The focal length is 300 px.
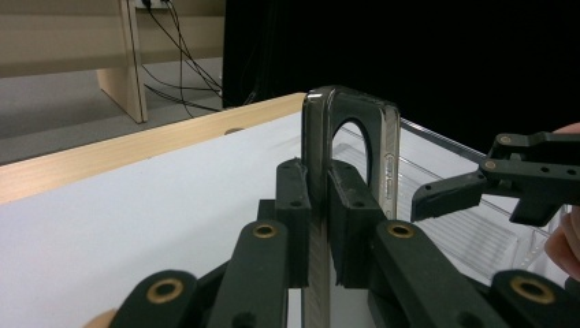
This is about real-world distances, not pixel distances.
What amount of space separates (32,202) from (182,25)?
148.2 centimetres

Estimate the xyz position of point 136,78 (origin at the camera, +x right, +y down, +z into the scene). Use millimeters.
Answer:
(-796, -444, 1526)

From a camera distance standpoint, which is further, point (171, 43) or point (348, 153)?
point (171, 43)

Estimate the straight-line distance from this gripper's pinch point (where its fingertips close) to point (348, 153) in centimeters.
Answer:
27.1

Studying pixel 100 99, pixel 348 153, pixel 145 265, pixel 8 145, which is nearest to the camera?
pixel 145 265

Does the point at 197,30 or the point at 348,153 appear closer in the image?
the point at 348,153

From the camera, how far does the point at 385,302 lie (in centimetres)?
7.1

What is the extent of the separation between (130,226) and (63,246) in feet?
0.17

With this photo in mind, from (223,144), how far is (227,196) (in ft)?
0.34

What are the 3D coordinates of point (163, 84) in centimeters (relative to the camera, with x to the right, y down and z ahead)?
(-85.8, -54.5, 200.4)

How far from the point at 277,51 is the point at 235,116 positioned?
96.7 cm

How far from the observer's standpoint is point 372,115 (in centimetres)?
13.7

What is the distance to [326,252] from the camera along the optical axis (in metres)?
0.10

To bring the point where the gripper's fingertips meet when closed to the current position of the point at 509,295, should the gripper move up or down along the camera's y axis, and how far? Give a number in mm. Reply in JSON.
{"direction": "down", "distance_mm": 17}

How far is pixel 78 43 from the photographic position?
129.8 centimetres

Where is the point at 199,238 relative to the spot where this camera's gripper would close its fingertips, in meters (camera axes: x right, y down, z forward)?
(-0.093, 0.060, 0.158)

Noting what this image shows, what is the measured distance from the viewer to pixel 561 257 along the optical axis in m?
0.17

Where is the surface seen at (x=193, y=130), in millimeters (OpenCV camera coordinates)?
(-149, -52, 456)

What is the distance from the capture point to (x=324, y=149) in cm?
10.5

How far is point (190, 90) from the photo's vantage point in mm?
2010

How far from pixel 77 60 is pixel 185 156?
135.4 centimetres

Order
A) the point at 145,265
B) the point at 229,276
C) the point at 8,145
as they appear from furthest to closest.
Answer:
1. the point at 8,145
2. the point at 145,265
3. the point at 229,276

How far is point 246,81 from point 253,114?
114.2 centimetres

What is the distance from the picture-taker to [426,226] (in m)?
0.32

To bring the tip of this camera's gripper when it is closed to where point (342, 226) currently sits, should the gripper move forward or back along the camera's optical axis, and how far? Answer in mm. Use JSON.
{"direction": "back", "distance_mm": 33}

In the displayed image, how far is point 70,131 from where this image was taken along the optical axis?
150.9 cm

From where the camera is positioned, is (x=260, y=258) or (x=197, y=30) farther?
(x=197, y=30)
